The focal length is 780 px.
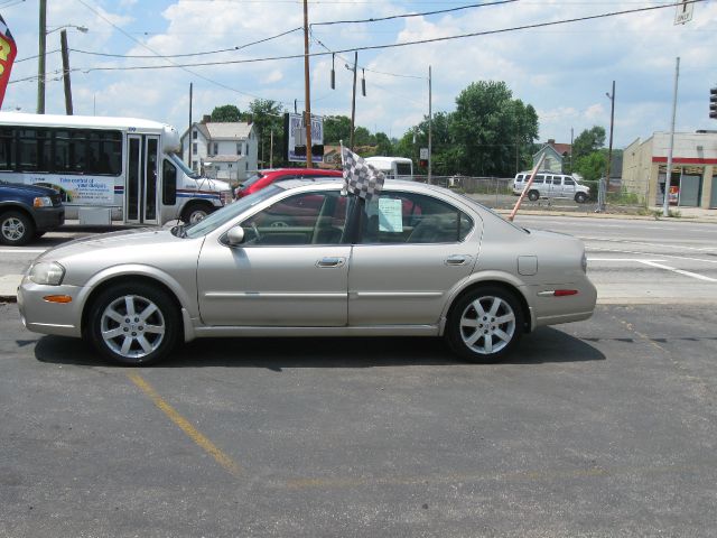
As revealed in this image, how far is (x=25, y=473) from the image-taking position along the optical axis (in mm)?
4078

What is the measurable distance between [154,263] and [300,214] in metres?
1.22

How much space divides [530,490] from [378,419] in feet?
4.20

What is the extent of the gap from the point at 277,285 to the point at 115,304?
124 cm

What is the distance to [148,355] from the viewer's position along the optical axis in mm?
6062

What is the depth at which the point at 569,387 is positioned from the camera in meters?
6.00

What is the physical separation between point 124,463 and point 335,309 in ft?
7.86

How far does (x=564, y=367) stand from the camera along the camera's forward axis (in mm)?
6586

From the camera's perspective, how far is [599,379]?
6234mm

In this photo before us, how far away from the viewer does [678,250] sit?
56.9 feet

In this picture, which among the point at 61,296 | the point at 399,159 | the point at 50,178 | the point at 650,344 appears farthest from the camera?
the point at 399,159

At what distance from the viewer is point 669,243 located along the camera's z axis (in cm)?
1925

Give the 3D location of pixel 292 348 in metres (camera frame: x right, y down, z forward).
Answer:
(-0.57, 0.69, 6.86)

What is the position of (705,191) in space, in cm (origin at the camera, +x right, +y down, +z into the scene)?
(2170, -487, 4900)

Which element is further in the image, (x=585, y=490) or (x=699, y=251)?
(x=699, y=251)

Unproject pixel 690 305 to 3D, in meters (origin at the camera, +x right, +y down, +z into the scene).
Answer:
(4.00, 0.44, 9.42)

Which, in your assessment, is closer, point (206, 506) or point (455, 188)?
point (206, 506)

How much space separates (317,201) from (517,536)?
3471 mm

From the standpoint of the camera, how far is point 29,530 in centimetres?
349

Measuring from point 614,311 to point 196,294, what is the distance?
5.12 m

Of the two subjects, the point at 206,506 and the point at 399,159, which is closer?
the point at 206,506

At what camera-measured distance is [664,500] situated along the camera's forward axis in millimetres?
4023

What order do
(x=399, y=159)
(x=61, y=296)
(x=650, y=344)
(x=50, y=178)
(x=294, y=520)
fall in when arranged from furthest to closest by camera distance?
1. (x=399, y=159)
2. (x=50, y=178)
3. (x=650, y=344)
4. (x=61, y=296)
5. (x=294, y=520)
